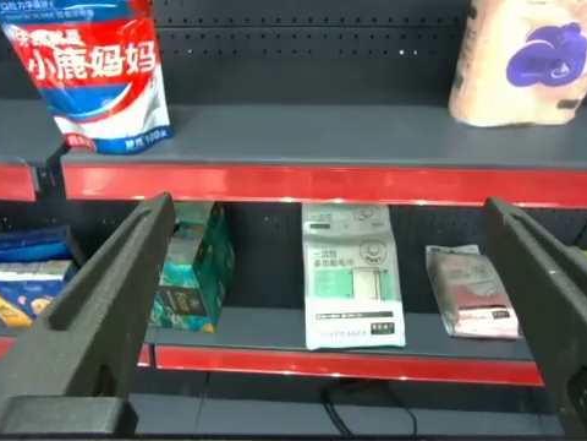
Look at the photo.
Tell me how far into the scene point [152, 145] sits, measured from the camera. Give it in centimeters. Roughly 47.9 centimeters.
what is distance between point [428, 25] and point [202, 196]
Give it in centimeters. About 45.3 centimeters.
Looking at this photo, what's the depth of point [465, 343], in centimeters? About 69.3 centimeters from the camera.
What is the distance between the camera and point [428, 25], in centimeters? 62.9 centimeters.
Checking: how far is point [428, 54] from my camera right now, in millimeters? Roughly 654 millimeters from the viewpoint.
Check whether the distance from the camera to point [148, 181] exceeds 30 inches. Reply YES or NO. NO
